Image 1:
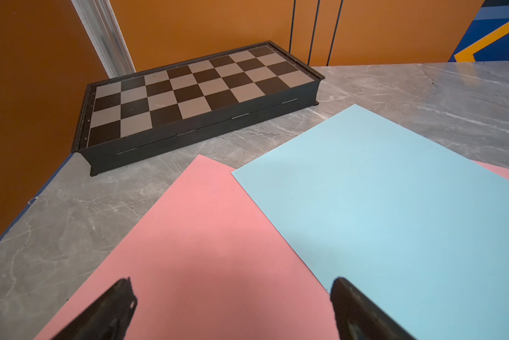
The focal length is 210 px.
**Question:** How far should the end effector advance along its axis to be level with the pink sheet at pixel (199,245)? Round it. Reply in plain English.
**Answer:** 7 centimeters along the approach axis.

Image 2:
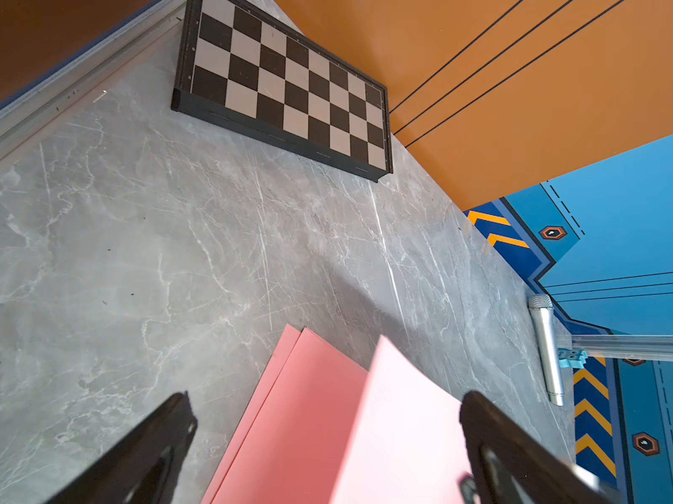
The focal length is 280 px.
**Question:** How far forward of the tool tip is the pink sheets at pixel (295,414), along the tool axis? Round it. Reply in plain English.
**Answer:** Close to 15 centimeters.

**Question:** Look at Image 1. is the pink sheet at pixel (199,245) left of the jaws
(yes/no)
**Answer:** Yes.

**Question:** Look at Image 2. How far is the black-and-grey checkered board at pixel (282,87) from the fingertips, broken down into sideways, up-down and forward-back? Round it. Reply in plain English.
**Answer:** About 6 centimeters left, 10 centimeters up and 35 centimeters forward.

